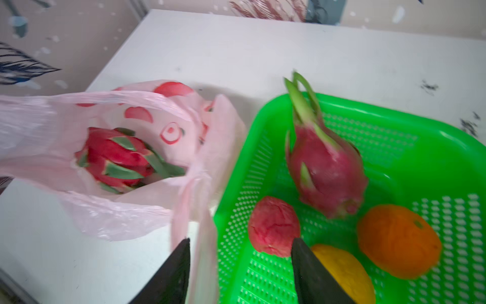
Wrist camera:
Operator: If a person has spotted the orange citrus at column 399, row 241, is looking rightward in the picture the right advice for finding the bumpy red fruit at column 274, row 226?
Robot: no
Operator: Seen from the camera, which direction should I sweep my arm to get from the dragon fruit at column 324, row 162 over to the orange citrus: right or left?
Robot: right
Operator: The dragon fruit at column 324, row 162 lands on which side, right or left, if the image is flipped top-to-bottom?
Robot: right
